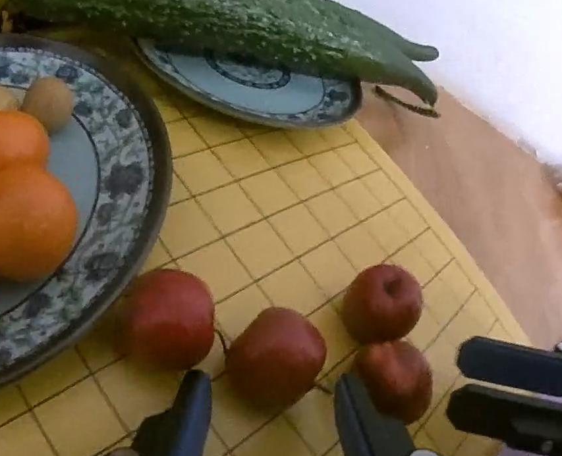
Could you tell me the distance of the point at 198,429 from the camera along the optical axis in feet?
0.301

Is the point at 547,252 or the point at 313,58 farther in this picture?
the point at 547,252

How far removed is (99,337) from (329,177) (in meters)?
0.138

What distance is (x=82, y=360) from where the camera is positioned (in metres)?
0.111

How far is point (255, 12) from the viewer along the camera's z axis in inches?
7.40

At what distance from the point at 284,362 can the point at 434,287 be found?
0.371 feet

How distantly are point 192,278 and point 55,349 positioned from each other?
0.047m

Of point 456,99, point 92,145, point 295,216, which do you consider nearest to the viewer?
point 92,145

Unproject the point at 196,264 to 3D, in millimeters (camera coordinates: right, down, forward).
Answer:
(-32, 13, 147)

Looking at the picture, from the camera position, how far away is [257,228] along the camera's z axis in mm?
170

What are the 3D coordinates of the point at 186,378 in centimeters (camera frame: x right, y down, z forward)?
(-2.7, 4.2, 10.6)

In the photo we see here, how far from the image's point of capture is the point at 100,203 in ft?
0.450

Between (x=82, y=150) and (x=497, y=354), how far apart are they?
18.8 cm

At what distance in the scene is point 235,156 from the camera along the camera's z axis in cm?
18.8

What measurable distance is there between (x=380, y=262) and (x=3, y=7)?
25.8 centimetres

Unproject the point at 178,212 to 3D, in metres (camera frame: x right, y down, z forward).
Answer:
(-0.041, -0.007, 0.158)

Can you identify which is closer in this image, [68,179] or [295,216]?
[68,179]

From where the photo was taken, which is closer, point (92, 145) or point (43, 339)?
point (43, 339)

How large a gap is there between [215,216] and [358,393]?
0.307 ft

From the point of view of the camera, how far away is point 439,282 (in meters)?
0.199

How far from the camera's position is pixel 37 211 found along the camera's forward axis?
0.097 meters

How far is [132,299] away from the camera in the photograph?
4.42 inches

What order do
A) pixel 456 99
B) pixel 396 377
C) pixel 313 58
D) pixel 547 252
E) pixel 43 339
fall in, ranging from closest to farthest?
pixel 43 339, pixel 396 377, pixel 313 58, pixel 547 252, pixel 456 99
